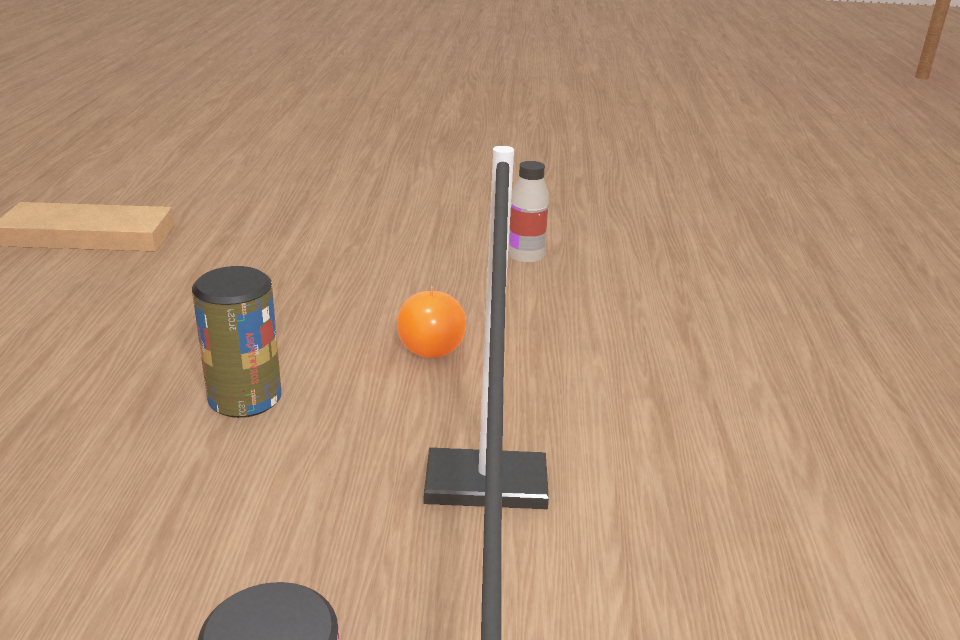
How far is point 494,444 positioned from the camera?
0.469 meters

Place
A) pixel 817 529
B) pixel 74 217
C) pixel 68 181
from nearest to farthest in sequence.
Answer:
pixel 817 529
pixel 74 217
pixel 68 181

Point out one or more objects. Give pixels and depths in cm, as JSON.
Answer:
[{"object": "box", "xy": [85, 226], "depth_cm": 107.0}]

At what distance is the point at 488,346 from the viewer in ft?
2.148

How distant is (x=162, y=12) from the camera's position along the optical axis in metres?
2.269

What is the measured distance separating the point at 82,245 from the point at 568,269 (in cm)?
58.6

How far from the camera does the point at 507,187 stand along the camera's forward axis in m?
0.580

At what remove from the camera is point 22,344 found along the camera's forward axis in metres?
0.885

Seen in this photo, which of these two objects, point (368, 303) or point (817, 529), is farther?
point (368, 303)

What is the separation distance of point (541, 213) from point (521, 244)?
0.046m

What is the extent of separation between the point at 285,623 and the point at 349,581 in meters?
0.083

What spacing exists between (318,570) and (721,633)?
0.284 metres

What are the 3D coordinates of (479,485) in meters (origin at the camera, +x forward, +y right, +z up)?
(0.703, 0.000, -0.131)

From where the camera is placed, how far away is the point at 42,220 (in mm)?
1080

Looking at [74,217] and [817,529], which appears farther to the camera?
[74,217]

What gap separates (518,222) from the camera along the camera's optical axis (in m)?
1.068

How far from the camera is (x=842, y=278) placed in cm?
108.2

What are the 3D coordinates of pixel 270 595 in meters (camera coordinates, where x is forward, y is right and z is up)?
(0.572, -0.135, -0.177)
